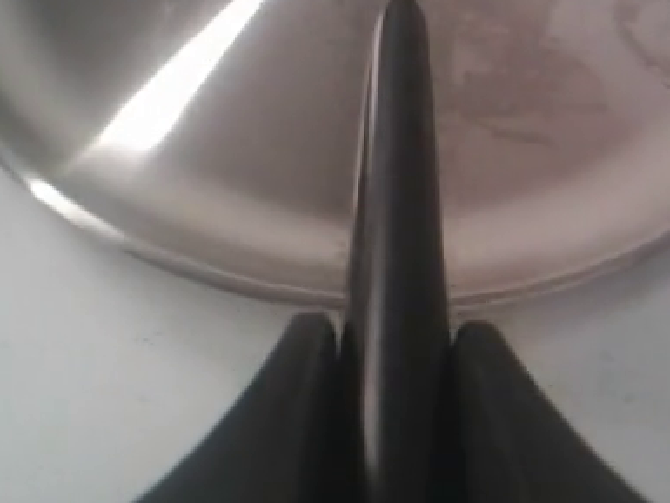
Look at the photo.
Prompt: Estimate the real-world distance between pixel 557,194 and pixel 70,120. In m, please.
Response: about 0.123 metres

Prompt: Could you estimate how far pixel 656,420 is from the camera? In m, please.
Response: about 0.196 metres

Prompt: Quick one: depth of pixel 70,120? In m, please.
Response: about 0.219 metres

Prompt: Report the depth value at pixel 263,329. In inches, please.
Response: about 8.1 inches

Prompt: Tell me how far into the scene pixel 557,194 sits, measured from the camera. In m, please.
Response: about 0.211 metres

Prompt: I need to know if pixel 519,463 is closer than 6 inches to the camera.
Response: yes

